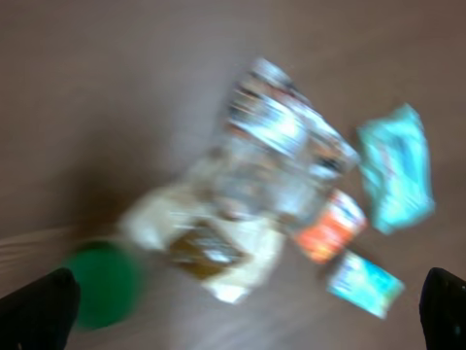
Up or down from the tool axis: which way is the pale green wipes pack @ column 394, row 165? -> down
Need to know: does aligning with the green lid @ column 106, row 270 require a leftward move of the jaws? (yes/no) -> yes
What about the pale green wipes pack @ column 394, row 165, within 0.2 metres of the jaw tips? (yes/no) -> no
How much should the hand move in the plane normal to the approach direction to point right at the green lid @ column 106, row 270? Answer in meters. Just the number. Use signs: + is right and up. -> -0.097, -0.100
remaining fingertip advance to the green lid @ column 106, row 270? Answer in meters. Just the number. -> 0.114
